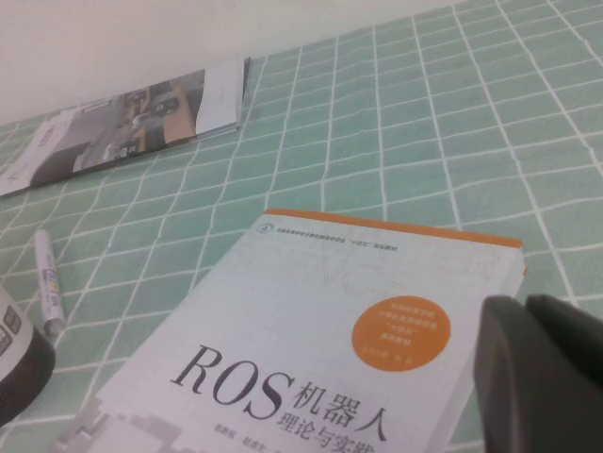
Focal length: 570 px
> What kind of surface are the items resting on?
A green surface with pale grid lines
> Which of the two, point (162, 422) or the pen at pixel (47, 282), is further from the camera? Reply in plain English.
The pen at pixel (47, 282) is further.
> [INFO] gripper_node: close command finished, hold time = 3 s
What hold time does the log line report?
The log line reports a hold time of 3 s.
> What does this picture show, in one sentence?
It shows a book about ROS lying on a green gridded surface, with a pen-like item and some printed pages nearby.
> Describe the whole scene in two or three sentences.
A mostly white book with ROS and Chinese characters on its cover lies on a green surface marked with pale grid lines. A slim, pen-like item and part of a rounded white and black object are at the left, with a printed magazine or leaflet farther back. A dark, blurry shape intrudes at the right edge.
> From the camera, how far is point (442, 262)? Reply in plain English.
About 32.1 cm.
